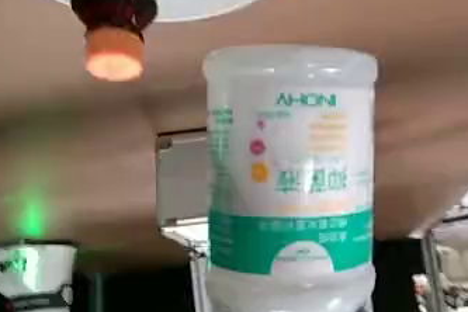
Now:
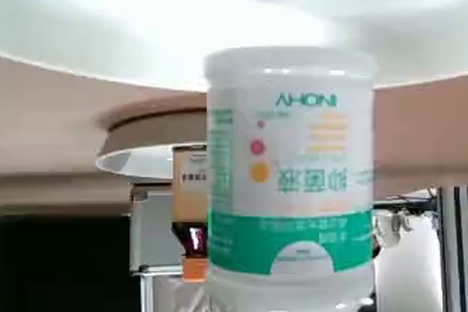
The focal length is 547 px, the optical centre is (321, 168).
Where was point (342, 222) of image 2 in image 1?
moved
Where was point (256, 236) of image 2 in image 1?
moved
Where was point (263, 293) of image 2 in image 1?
moved
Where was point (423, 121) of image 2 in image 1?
out of view
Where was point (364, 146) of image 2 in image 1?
moved
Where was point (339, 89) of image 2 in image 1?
moved
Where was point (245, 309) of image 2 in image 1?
moved
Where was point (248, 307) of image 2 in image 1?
moved
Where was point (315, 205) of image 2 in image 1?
moved
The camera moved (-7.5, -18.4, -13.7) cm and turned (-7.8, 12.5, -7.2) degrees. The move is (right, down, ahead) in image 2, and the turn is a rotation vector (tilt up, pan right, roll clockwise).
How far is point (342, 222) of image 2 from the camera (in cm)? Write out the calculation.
Match in image 1: it moved, so can't triangulate
Depth by eye ≈ 13.3 cm
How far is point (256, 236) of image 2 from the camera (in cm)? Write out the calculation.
Match in image 1: it moved, so can't triangulate
Depth by eye ≈ 12.9 cm
